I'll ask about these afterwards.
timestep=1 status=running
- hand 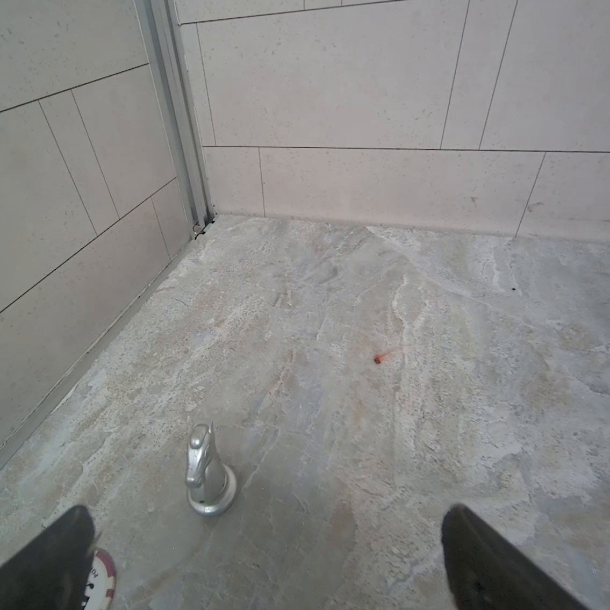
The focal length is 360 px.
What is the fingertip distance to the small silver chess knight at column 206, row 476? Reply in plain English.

The small silver chess knight at column 206, row 476 is 10.7 centimeters away.

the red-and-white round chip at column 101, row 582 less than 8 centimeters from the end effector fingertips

No

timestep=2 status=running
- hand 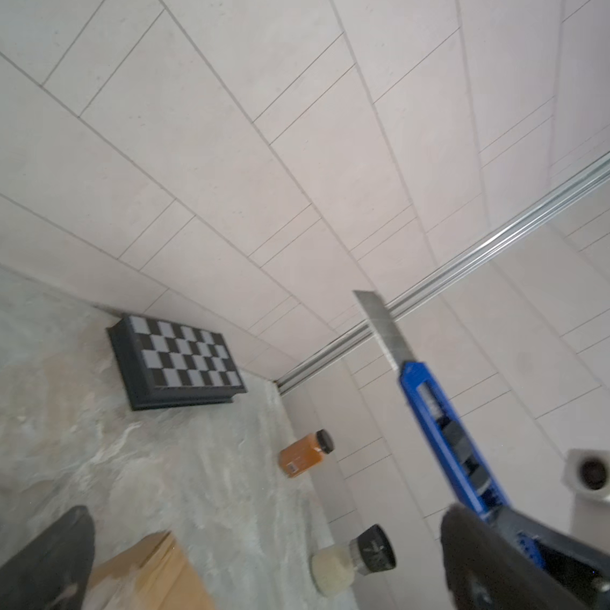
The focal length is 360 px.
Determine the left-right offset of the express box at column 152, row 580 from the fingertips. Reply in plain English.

Probably 6.2 centimeters to the left.

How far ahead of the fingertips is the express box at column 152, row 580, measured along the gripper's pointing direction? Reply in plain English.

About 5.9 centimeters.

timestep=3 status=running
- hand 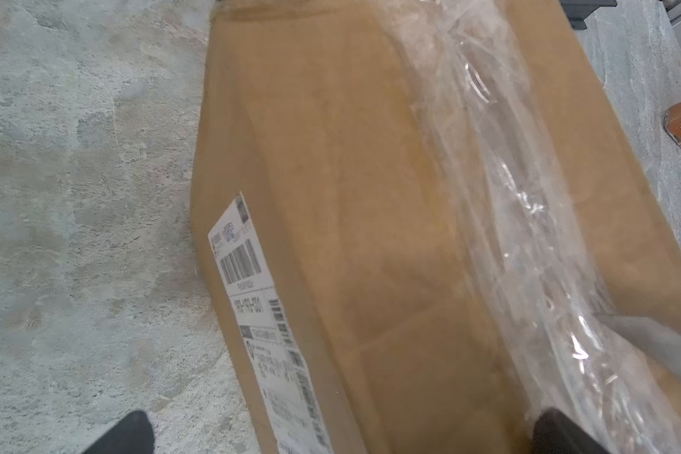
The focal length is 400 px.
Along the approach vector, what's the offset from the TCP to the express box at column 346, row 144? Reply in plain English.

Roughly 3.1 centimeters ahead of the tips.

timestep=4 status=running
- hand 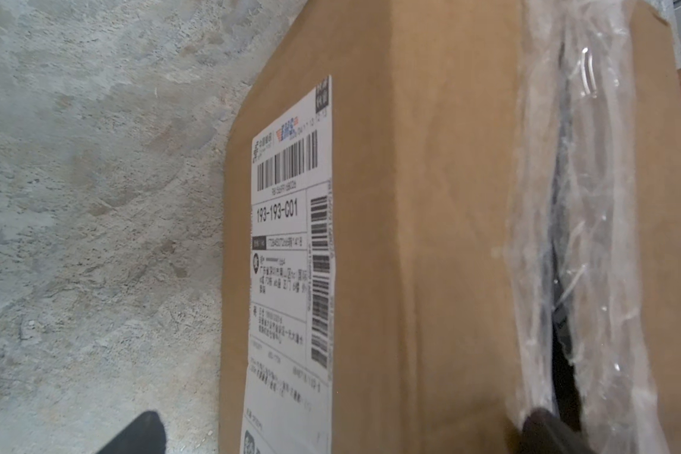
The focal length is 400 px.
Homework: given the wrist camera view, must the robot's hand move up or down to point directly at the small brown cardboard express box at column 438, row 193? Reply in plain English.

That's a move up.

